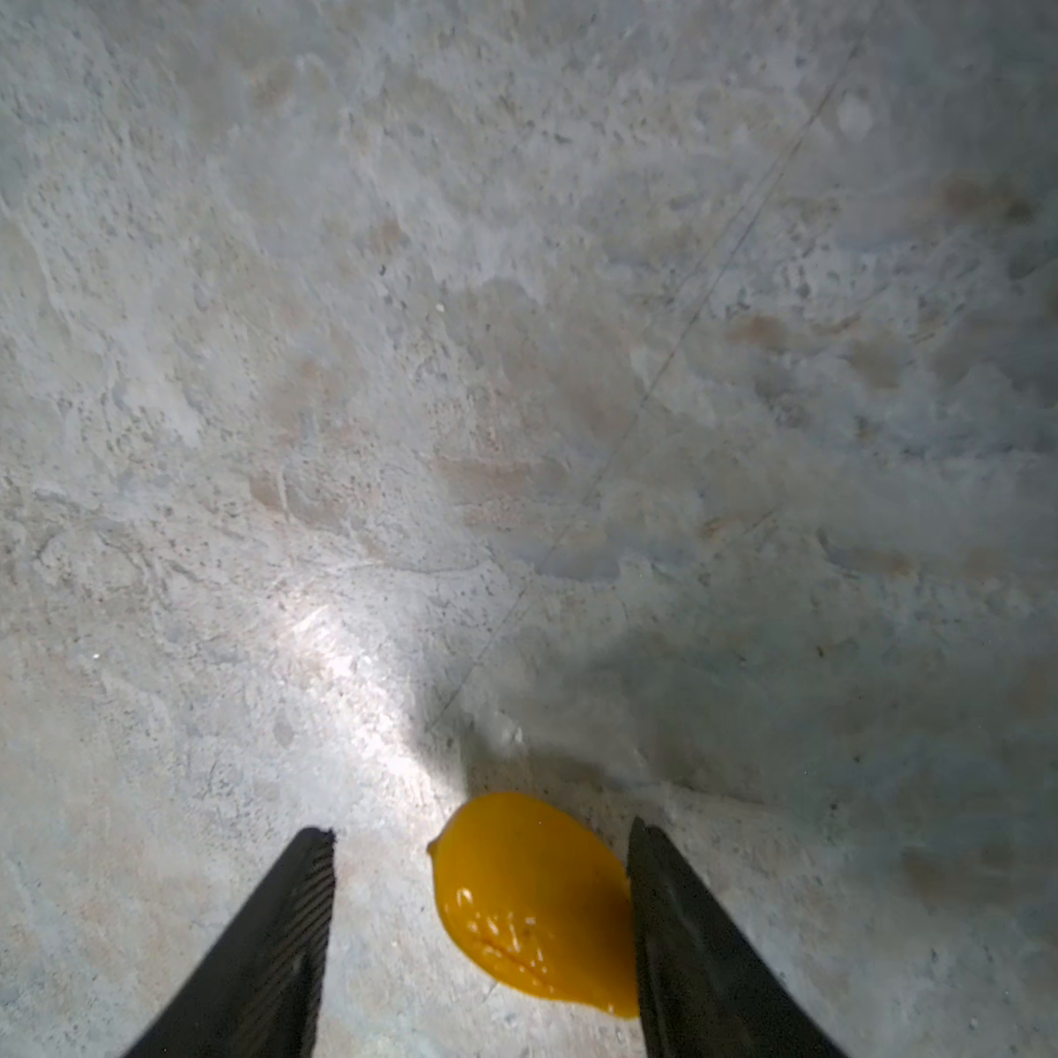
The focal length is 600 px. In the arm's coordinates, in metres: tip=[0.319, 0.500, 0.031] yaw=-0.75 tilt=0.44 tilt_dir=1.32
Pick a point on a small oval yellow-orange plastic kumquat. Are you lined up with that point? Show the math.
Small oval yellow-orange plastic kumquat: at (531, 883)
Going straight down, the gripper lands at: (472, 851)
Error right in the picture ≈ 0.010 m
Error up in the picture ≈ -0.003 m
Picture right, in the arm's axes = (cos(yaw), sin(yaw)) = (cos(-0.75), sin(-0.75)) = (0.732, -0.682)
Picture up, in the arm's axes = (-sin(yaw), cos(yaw)) = (0.682, 0.732)
Move = error right × picture right + error up × picture up = 0.010 × (0.732, -0.682) + (-0.003) × (0.682, 0.732) = (0.005, -0.009) m
Target = tip + move = (0.319, 0.500) + (0.005, -0.009) = (0.324, 0.491) m
Length of the move = √(0.005² + (-0.009)²) = 0.010 m
Lined up (within 0.02 m)? 0.010 < 0.02, so yes
